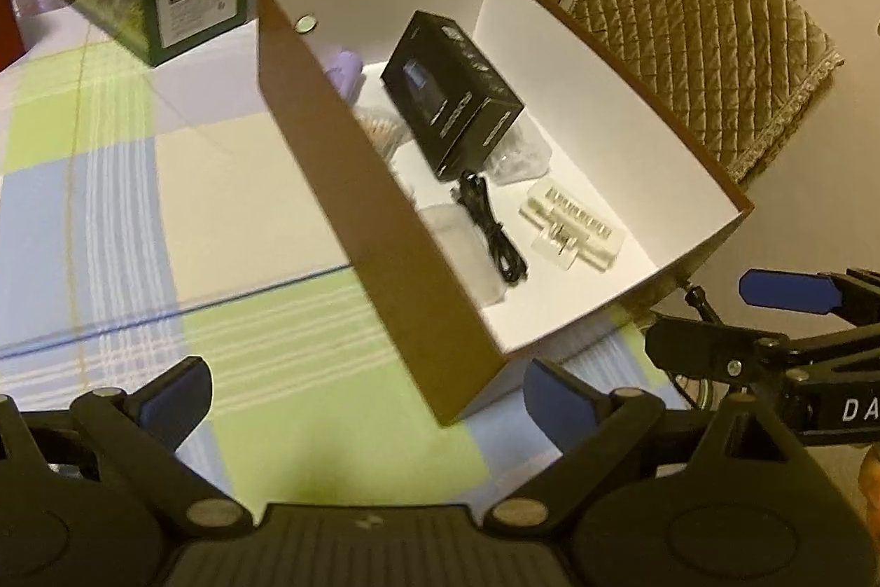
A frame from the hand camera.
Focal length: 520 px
Is the black box at (x=454, y=100) wider than what fits between fingers that open to 7 centimeters? yes
In terms of the image's left and right, which way does the black box at (x=454, y=100) go to reach the brown box at (x=625, y=153)? right
